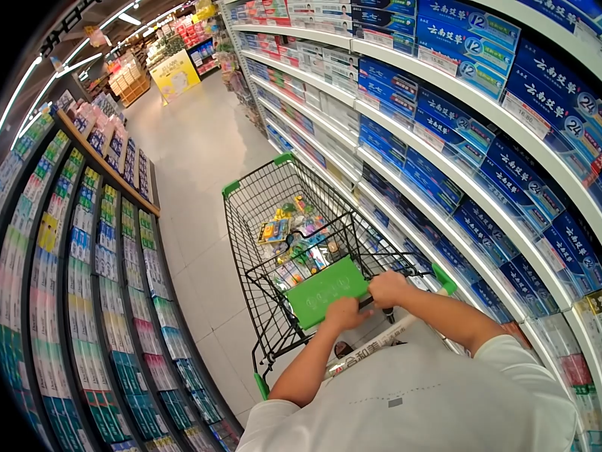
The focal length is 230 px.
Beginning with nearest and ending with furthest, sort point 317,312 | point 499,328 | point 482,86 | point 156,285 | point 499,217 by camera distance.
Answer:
1. point 499,328
2. point 482,86
3. point 499,217
4. point 317,312
5. point 156,285

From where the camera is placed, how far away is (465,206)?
537 millimetres

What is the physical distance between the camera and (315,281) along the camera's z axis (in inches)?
30.37

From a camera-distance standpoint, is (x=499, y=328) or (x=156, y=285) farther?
(x=156, y=285)

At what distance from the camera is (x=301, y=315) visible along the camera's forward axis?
28.47 inches

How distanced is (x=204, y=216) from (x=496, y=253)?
215.9 centimetres

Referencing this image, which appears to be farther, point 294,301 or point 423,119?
point 294,301

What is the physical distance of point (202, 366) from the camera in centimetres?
136.0

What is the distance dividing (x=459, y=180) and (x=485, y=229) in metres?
0.17

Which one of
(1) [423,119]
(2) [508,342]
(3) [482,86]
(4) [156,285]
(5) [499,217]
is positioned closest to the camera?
(2) [508,342]

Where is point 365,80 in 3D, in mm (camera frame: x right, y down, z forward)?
(185, -455, 592)

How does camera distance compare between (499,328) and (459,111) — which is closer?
(499,328)

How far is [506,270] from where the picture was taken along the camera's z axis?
0.47 m

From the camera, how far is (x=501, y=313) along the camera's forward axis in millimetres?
565

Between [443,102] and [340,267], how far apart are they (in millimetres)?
599

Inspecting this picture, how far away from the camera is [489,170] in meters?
0.39

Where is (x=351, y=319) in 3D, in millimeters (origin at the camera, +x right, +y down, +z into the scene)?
(109, 211, 478)

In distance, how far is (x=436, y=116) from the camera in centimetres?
45.7

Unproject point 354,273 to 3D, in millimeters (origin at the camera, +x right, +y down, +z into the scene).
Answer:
(178, 159, 751)

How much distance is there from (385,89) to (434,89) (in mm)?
175

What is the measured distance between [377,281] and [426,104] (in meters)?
0.47

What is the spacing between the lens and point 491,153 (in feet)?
1.20

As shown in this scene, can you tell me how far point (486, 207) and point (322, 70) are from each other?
0.74 meters
